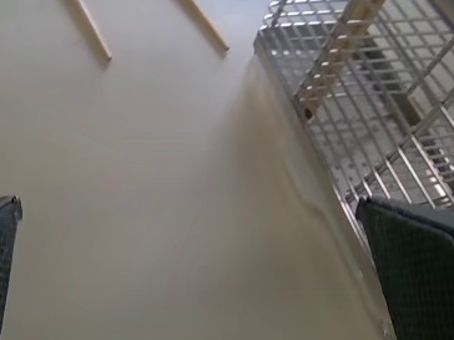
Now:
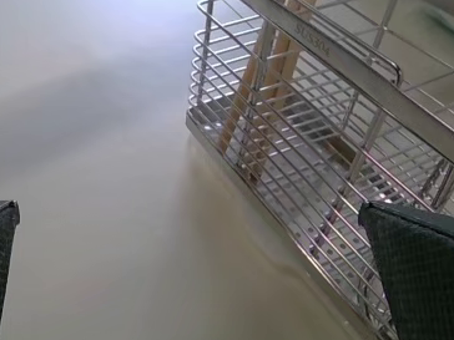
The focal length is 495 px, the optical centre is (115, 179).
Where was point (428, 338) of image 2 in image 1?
on the gripper
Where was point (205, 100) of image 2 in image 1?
[283, 23]
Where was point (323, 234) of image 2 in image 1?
[365, 184]
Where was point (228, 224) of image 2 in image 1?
[271, 154]
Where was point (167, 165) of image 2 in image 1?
[224, 81]
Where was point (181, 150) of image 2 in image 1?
[241, 69]
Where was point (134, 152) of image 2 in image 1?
[193, 60]
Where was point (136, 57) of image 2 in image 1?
out of view
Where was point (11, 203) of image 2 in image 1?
on the gripper
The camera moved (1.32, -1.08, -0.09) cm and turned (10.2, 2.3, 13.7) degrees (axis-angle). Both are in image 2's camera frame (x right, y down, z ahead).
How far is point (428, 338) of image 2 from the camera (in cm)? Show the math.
Same point in image 1: it moves with the camera, so can't triangulate
Depth ~ 7.9 cm
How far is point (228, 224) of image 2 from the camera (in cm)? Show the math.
Same point in image 1: (271, 154)
Lens distortion: small
With the camera's turn undone = (271, 154) rotated by (-10.2, -2.3, -13.7) degrees = (250, 208)
Shift in x = 250 - 228 = 22 px
Pixels from centre = 250 - 115 = 135 px
Depth = (focal length * move right - pixels from centre * move ahead) / shift = (495 * 1.32 - 135 * (-0.09)) / 22 = (653.4 - (-12.15)) / 22 = 665.55 / 22 = 30.3 cm
